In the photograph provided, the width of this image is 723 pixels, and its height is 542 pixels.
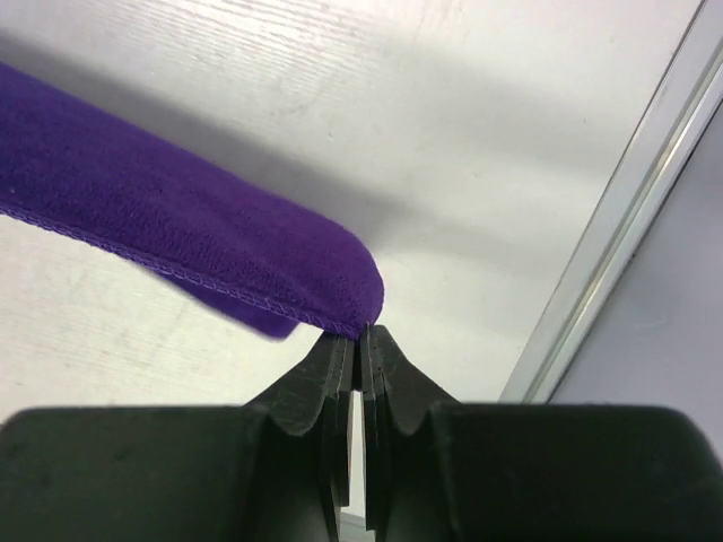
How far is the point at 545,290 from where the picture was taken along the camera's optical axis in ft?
1.10

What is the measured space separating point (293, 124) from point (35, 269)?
246 millimetres

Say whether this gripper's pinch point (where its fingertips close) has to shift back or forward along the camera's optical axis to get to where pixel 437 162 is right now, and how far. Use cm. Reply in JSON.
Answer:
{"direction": "forward", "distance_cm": 15.5}

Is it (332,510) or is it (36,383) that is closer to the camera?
(332,510)

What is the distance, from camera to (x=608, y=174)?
300 mm

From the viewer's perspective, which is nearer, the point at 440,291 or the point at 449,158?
the point at 449,158

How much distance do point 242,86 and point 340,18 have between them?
0.08 meters

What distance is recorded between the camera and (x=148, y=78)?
29.4 cm

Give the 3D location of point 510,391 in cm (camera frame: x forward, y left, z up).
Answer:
(37.5, -12.8, -10.3)

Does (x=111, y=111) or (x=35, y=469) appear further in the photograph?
(x=111, y=111)

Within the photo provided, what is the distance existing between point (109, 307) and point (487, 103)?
33.3 centimetres

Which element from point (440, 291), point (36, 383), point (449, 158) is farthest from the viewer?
point (36, 383)

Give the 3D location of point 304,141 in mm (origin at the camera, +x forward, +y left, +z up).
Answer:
(305, 38, 88)

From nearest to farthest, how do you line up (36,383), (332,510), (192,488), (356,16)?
(192,488) < (332,510) < (356,16) < (36,383)

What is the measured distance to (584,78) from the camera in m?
0.28

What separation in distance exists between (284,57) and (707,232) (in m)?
0.30

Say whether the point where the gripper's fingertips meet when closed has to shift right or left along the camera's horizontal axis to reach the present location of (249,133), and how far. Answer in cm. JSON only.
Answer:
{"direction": "left", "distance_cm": 7.3}

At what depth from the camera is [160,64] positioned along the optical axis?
0.953 ft

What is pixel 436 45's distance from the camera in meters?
0.28

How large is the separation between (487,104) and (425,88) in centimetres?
4.2

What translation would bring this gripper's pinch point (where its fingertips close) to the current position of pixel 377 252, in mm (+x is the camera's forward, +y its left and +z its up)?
(184, -17, 31)

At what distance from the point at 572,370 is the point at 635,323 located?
0.07 m

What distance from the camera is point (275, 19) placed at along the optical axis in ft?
0.91

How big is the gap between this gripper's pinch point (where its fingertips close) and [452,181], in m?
0.19

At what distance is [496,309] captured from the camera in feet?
1.13

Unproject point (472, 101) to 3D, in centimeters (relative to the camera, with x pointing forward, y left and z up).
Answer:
(28.8, -7.4, 10.9)

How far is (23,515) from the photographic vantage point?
0.03m
